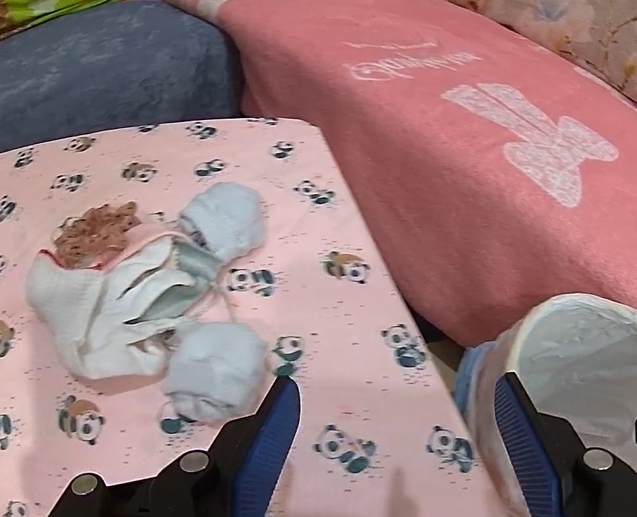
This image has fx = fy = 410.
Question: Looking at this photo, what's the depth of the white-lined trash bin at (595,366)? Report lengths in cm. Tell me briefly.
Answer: That's 35.5 cm.

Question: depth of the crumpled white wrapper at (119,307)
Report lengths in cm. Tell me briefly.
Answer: It's roughly 24.8 cm from the lens.

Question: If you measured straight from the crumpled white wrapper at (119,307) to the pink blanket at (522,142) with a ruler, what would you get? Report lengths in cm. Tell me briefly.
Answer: roughly 43.8 cm

